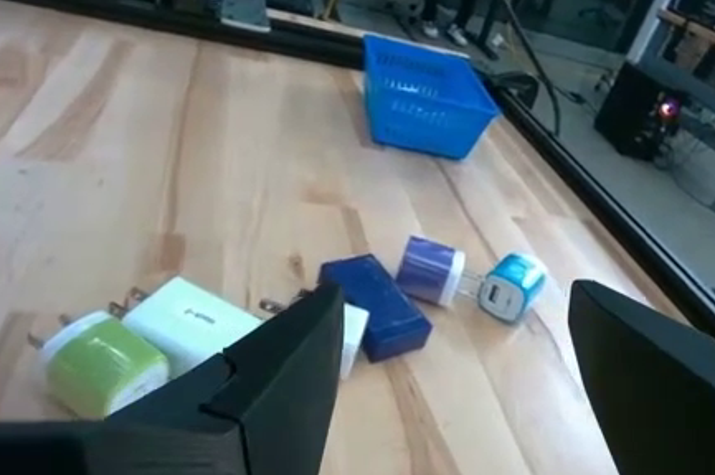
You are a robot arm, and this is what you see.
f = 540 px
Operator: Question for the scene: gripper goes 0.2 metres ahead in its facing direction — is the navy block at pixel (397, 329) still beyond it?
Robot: no
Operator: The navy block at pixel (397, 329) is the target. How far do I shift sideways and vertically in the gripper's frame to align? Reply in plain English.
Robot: The sideways and vertical offset from the gripper's axis to the navy block at pixel (397, 329) is 2.1 centimetres left and 8.9 centimetres down.
